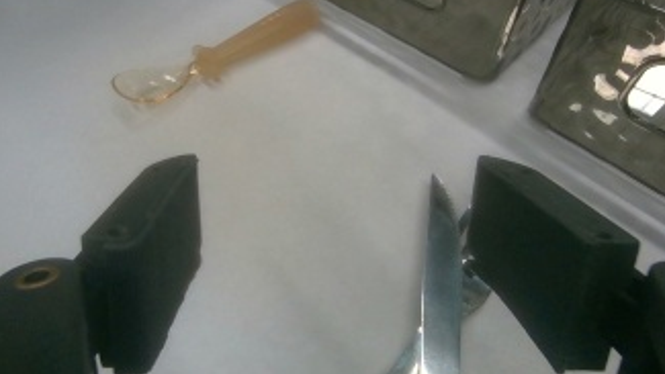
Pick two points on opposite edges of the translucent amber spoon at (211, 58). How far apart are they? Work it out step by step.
Actual size: about 12.6 cm
Opposite edges: (123, 95), (318, 14)
Size in the image = sqrt((318 - 123)^2 + (95 - 14)^2) = 211 px
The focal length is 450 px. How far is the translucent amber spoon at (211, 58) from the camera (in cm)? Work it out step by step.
Distance from the camera = focal length * actual size / size in the image = 450 * 12.6 / 211 = 26.9 cm
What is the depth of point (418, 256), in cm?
18.7
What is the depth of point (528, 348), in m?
0.162
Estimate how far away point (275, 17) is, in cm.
26.6
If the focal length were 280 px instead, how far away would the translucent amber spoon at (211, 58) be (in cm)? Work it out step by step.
Distance from the camera = focal length * actual size / size in the image = 280 * 12.6 / 211 = 16.7 cm
